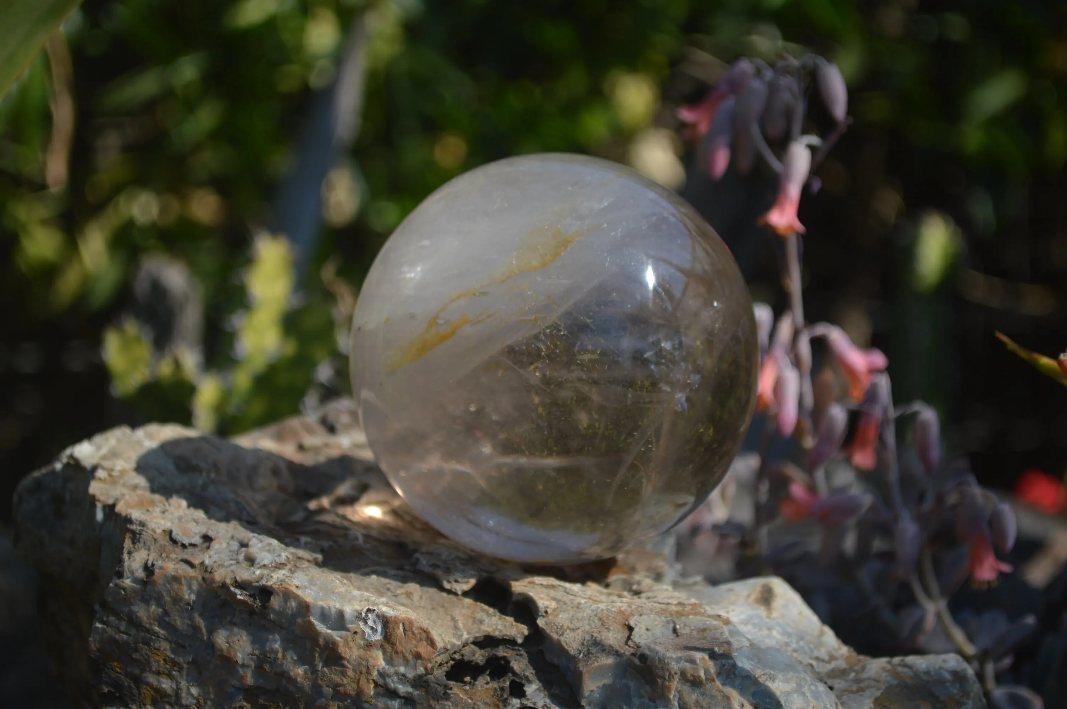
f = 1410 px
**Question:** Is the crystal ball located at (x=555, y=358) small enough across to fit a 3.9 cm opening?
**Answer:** No.

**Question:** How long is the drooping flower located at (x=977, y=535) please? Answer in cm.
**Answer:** 2.4 cm.

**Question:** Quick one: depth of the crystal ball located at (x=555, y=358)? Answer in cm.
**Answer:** 29.6 cm.

